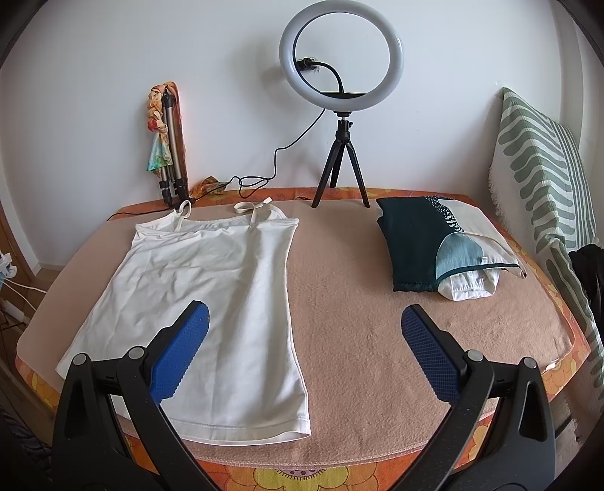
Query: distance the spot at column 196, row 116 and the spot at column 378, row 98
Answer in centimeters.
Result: 43.1cm
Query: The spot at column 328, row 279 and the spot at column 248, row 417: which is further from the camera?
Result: the spot at column 328, row 279
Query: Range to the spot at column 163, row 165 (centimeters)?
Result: 49.3cm
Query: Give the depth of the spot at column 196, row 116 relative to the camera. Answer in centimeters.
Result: 48.7cm
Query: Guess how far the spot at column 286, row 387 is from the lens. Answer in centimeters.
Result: 19.0cm
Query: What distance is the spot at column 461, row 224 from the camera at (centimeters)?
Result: 34.3cm
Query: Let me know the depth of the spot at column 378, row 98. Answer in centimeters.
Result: 37.0cm
